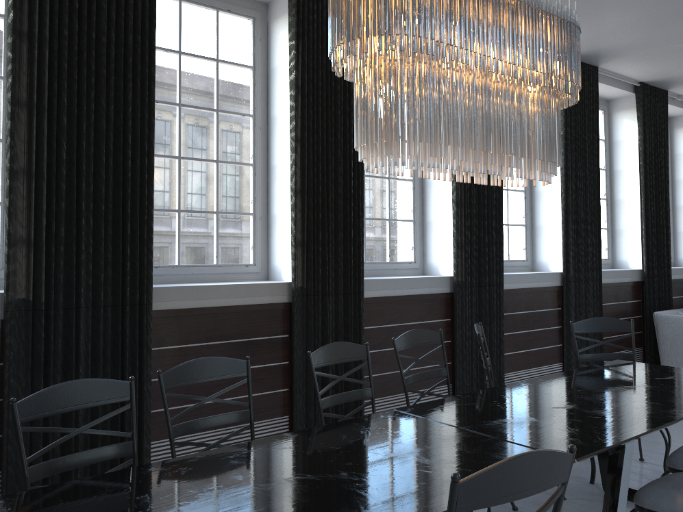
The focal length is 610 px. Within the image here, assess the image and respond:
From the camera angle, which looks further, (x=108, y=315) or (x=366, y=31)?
(x=108, y=315)

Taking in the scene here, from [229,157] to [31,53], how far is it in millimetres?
1412

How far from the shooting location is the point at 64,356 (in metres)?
3.13

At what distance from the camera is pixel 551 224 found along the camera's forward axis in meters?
5.97

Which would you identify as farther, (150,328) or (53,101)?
(150,328)

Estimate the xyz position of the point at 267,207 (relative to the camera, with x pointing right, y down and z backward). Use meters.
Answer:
(-0.52, -0.35, -4.29)

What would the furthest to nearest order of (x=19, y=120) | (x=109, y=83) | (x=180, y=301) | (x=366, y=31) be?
(x=180, y=301)
(x=109, y=83)
(x=19, y=120)
(x=366, y=31)

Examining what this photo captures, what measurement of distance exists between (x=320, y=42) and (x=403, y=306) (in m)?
2.00

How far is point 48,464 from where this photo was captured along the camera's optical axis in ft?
6.67

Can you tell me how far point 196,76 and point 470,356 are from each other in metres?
3.02

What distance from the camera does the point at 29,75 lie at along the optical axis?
3.01 metres

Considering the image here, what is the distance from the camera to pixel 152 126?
11.0 ft

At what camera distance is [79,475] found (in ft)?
10.3

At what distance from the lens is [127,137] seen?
129 inches

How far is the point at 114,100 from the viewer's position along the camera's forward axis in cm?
328

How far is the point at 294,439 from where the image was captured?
2298mm

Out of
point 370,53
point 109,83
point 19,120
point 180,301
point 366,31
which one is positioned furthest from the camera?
point 180,301

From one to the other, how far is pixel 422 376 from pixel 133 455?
1.76 m

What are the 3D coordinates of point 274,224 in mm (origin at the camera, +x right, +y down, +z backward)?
(-467, -218, -4219)

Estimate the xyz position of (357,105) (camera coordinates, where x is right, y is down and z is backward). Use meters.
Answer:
(0.06, -0.52, -2.10)

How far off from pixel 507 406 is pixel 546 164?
110 cm

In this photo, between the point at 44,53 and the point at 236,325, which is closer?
the point at 44,53

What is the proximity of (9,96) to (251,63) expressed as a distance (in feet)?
5.64
